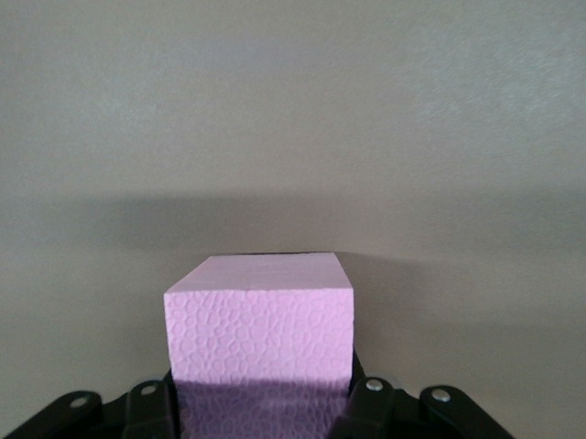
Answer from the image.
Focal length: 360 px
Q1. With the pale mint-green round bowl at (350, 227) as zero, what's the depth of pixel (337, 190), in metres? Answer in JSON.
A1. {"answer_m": null}

Q2. Length of the straight line joining pixel (83, 346) and pixel (340, 395), in metres? Answer in JSON.
A2. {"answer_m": 0.166}

Q3. how far away is pixel (556, 141) from the camera in this shot
I need it in metres. Answer in JSON.
A3. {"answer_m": 0.155}

Q4. I want to know how far the pink matte cube at (261, 329) is from the camera. I need it in metres. Answer in JSON.
A4. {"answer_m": 0.109}

